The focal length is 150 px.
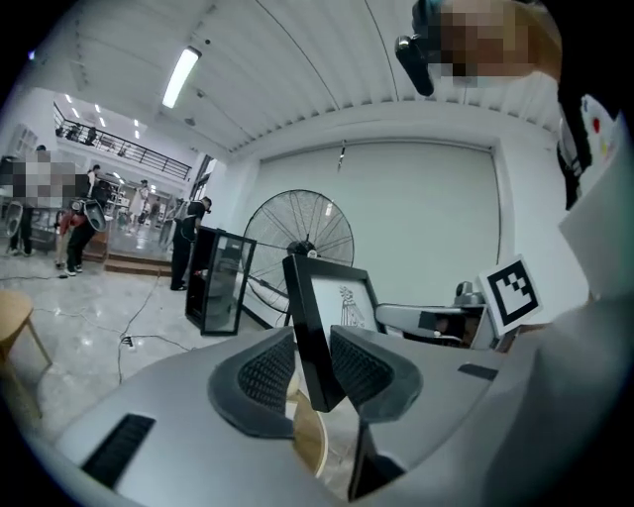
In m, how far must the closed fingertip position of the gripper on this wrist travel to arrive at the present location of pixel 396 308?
0.113

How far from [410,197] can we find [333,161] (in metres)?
1.043

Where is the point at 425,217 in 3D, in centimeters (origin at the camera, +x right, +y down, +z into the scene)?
(100.1, -33.1, 116.4)

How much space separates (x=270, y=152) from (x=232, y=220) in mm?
1356

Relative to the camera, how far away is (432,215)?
44.68 inches

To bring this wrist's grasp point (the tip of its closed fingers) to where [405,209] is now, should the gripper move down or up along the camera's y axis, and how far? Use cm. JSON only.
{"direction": "up", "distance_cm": 47.3}

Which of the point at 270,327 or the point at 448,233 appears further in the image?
the point at 270,327

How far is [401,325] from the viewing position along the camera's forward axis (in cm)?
15.7

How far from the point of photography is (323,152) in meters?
1.820

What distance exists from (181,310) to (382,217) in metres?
2.469

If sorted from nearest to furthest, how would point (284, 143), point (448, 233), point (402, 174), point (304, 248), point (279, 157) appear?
point (304, 248)
point (448, 233)
point (402, 174)
point (284, 143)
point (279, 157)

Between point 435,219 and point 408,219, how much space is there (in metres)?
0.246

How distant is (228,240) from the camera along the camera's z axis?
1.227 metres

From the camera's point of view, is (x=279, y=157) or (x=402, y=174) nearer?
(x=402, y=174)

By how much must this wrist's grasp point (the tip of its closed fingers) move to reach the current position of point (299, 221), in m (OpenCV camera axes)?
(-0.106, -0.258, 0.818)

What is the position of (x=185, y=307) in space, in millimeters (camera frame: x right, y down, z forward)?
(-1416, 590, 1285)

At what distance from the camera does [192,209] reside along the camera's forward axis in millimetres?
1767

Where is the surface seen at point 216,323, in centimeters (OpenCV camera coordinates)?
(-99.4, 70.3, 127.0)

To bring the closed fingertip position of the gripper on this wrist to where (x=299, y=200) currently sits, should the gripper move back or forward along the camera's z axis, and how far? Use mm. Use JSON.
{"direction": "forward", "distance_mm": 781}

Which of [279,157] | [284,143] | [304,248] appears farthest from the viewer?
[279,157]

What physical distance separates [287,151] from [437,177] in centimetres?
211.6

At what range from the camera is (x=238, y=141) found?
2.350m

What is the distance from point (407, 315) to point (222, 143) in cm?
389.4

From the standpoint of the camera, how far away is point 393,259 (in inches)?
50.27

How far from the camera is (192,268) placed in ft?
4.240

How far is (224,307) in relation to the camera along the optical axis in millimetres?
1328

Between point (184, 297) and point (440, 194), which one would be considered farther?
point (184, 297)
